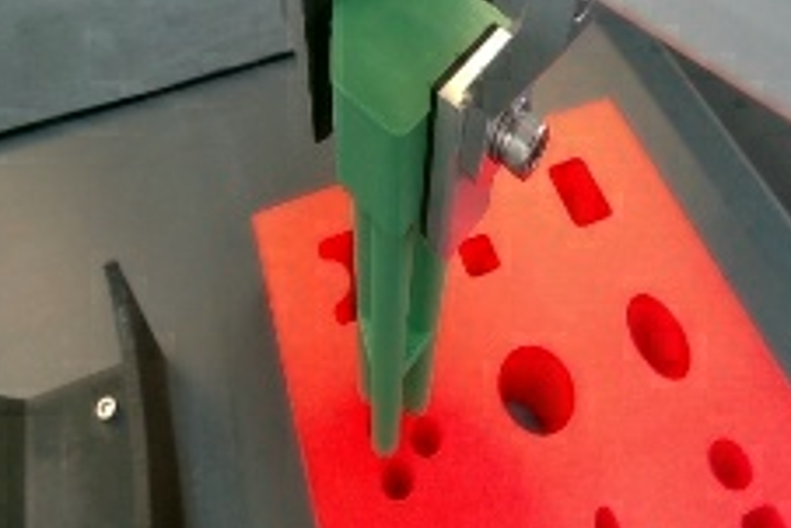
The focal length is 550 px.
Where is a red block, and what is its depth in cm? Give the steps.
Position in the image: (610, 484)
Endpoints: (310, 480), (782, 378)
Span in the image = sqrt((782 - 310)^2 + (480 - 378)^2) = 483 px
True span ≈ 22.9 cm
Depth = focal length * true span / span in the image = 550 * 22.9 / 483 = 26.1 cm
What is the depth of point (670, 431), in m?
0.251
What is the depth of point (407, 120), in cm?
11.7
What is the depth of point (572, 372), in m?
0.264
